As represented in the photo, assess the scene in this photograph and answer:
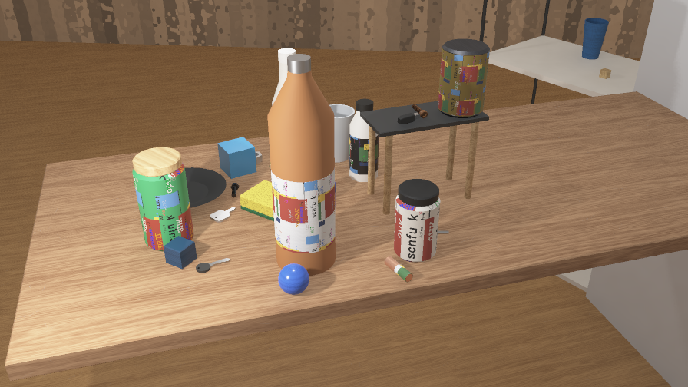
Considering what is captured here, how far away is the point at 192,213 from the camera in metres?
1.105

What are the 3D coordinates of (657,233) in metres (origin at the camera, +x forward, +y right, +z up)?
(1.052, 0.498, -0.063)

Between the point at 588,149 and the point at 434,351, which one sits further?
the point at 434,351

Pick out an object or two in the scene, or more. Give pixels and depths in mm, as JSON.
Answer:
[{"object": "bottle", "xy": [302, 170], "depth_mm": 869}, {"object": "key", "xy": [207, 266], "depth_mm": 969}, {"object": "jar", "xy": [416, 220], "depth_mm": 940}]

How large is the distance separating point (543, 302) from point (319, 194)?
1196 mm

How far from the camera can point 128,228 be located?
1.064 m

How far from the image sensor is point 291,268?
901 mm

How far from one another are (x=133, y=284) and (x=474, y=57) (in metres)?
0.605

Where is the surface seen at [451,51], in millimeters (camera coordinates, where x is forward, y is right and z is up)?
(1016, 165, 217)

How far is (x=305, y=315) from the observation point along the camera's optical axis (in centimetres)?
90.3

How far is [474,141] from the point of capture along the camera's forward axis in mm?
1089

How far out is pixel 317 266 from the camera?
0.952 m

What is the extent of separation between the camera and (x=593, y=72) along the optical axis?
1.815 meters

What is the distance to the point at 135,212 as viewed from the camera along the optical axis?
1107 millimetres

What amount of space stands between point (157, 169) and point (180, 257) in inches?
5.18

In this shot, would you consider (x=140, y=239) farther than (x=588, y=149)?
No

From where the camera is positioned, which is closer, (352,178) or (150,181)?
(150,181)

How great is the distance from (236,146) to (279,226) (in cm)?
32.4
